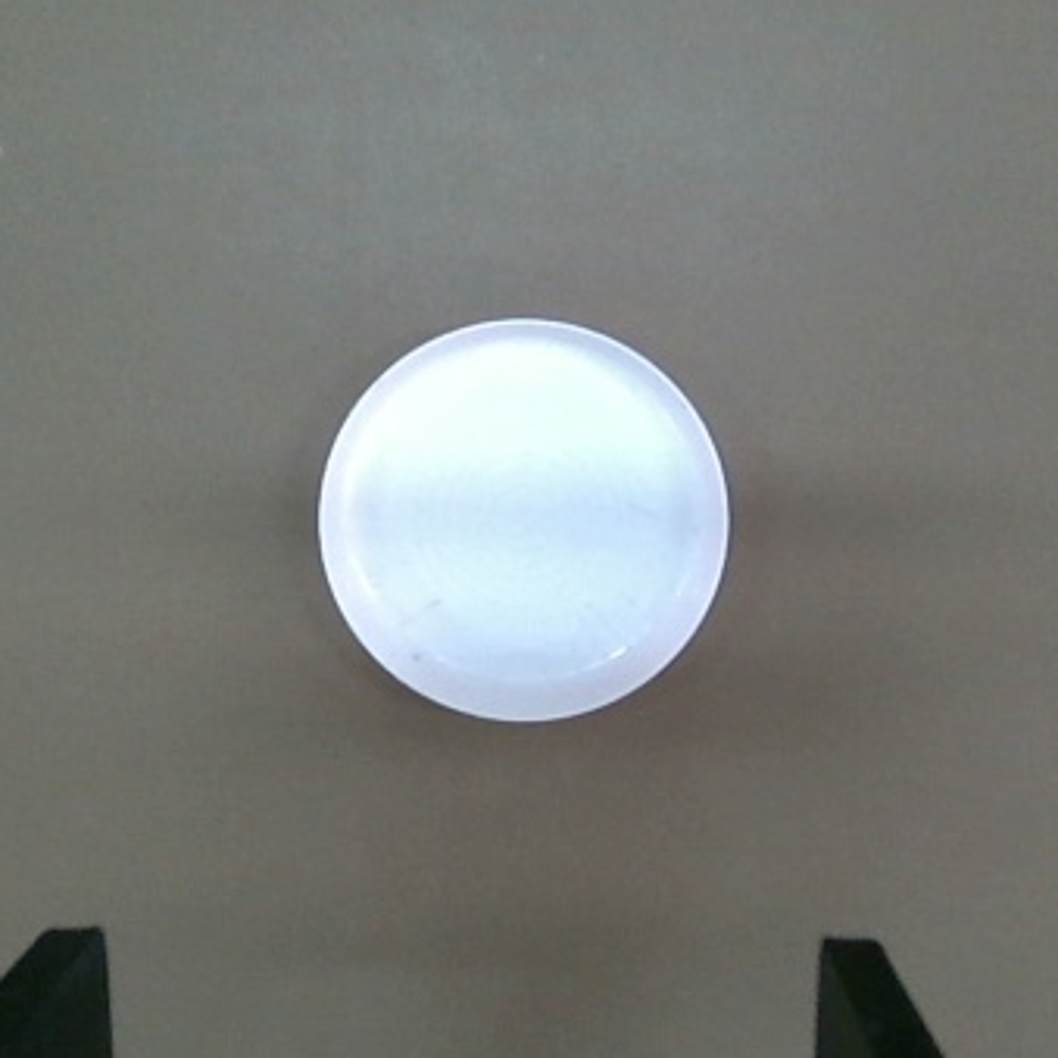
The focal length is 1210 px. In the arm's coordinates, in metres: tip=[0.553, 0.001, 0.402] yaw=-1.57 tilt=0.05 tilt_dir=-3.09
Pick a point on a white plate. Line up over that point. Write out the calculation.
White plate: at (522, 507)
Spot straight below the gripper: (520, 516)
Offset right in the image ~ 0.001 m
Offset up in the image ~ 0.005 m
Image right, in the arm's axes = (cos(yaw), sin(yaw)) = (cos(-1.57), sin(-1.57)) = (0.001, -1.000)
Image up, in the arm's axes = (-sin(yaw), cos(yaw)) = (1.000, 0.001)
Move = offset right * image right + offset up * image up = 0.001 * (0.001, -1.000) + 0.005 * (1.000, 0.001) = (0.005, -0.001) m
New position = tip + move = (0.553, 0.001) + (0.005, -0.001) = (0.558, 0.000) m
Length of the move = sqrt(0.005**2 + (-0.001)**2) = 0.005 m
Lined up before moving (within 0.02 m)? 0.005 < 0.02, so yes
